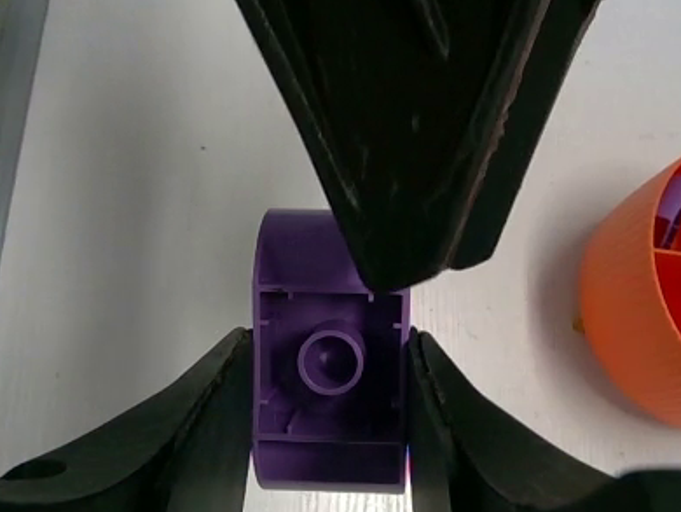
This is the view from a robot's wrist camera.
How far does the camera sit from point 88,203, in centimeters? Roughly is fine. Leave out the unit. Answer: 38
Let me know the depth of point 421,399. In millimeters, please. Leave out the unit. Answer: 112
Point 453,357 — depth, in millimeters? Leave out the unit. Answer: 382
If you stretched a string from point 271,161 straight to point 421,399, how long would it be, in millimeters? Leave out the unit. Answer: 304
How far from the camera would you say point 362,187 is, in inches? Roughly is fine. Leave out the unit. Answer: 4
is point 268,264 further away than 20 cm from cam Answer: nope
